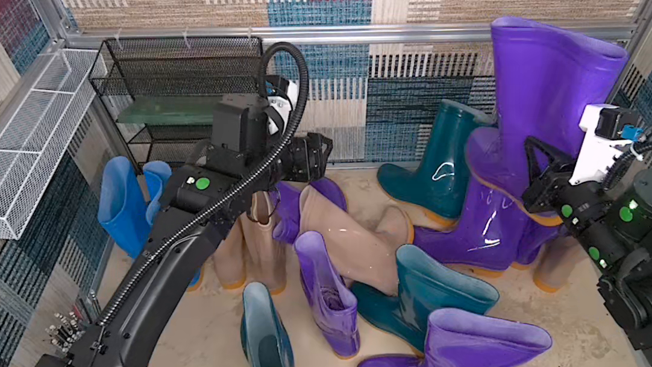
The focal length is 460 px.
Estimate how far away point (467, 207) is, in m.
0.957
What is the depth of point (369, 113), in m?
1.155
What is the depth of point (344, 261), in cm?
86.6
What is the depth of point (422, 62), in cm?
104.8
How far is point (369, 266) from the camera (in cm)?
86.5
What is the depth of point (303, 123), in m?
1.169
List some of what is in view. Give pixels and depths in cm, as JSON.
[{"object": "teal rain boot", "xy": [427, 284], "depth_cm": 71.2}, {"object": "purple rain boot front", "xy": [485, 340], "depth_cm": 63.7}]
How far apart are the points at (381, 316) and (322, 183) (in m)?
0.366
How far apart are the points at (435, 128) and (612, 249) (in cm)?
57.6
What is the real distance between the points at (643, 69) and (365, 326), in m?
0.802
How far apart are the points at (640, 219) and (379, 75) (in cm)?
72.7
